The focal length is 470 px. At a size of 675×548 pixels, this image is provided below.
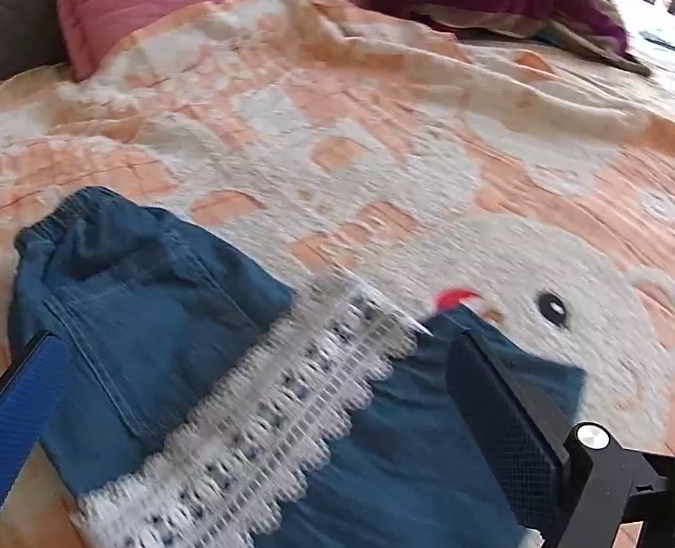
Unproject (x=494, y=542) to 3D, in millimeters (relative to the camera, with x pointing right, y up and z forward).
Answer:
(80, -130, 192)

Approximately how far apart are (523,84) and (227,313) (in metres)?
0.450

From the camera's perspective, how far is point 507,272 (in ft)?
1.129

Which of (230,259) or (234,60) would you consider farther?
(234,60)

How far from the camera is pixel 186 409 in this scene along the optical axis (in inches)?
9.28

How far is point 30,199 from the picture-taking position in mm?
344

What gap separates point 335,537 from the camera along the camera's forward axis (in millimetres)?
192

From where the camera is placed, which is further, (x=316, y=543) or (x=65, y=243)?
(x=65, y=243)

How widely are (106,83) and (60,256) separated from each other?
1.021ft

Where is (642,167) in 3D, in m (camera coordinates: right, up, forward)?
(0.364, 0.107, 0.456)

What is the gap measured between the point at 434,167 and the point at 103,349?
13.00 inches

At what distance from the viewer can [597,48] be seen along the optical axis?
2.153ft

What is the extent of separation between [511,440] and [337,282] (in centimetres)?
18.3

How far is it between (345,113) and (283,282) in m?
0.250

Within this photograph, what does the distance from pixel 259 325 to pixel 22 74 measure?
1.740 ft

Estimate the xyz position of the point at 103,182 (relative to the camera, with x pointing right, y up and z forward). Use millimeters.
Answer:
(-204, 78, 368)

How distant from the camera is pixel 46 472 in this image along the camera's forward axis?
0.662 ft

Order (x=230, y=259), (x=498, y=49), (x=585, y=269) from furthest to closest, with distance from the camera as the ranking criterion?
(x=498, y=49) → (x=585, y=269) → (x=230, y=259)

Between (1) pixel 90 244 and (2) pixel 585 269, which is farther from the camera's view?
(2) pixel 585 269

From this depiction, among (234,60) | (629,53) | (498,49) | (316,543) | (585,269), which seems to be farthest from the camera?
(629,53)

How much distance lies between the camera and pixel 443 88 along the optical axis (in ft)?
1.703

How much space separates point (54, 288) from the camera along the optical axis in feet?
0.800

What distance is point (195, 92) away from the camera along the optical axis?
500 mm
